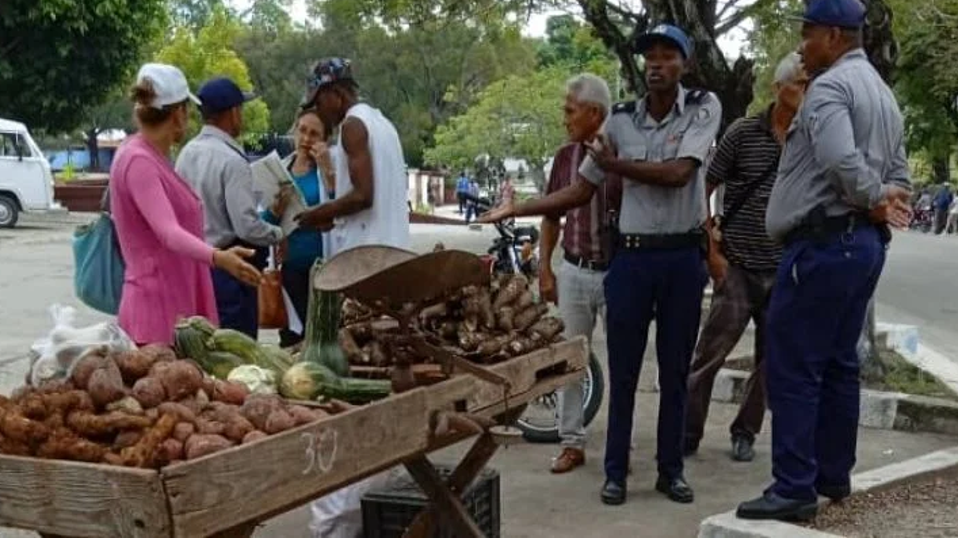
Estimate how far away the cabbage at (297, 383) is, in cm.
320.1
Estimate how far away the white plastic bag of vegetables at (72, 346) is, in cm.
302.3
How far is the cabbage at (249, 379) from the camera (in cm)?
321.3
